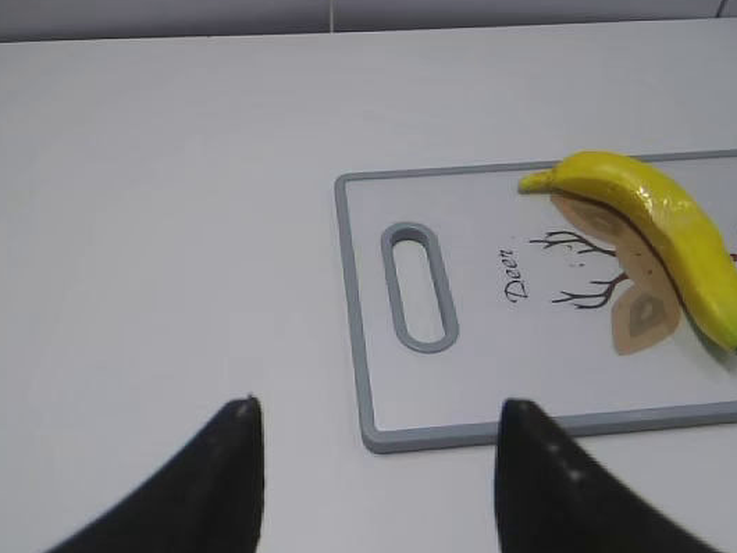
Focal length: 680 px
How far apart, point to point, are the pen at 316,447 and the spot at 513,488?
can't see any pen

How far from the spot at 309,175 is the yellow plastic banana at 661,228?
25.5 centimeters

